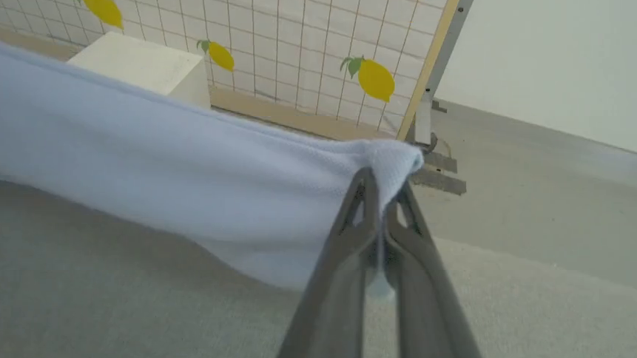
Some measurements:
Operator: For the log: distance between the surface at [405, 24] and the spot at [113, 138] in meters? Just the number.
Robot: 0.569
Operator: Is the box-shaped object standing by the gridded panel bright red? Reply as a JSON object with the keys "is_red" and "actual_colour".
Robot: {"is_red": false, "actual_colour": "white"}
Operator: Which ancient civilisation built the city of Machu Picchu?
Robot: Machu Picchu was built by the Inca civilisation.
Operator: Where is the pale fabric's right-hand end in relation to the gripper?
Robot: The fabric's right-hand end is held between the gripper's two fingers.
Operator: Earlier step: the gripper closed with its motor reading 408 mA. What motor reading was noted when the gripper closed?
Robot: The motor reading was 408 mA when the gripper closed.
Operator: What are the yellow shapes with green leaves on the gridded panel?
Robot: Lemons
Operator: depth from camera for the spot at [113, 138]
Measure in meters. Just the number.
Robot: 0.173
Operator: So which is further, the surface at [590, 104] or the surface at [131, 100]?
Robot: surface at [590, 104]
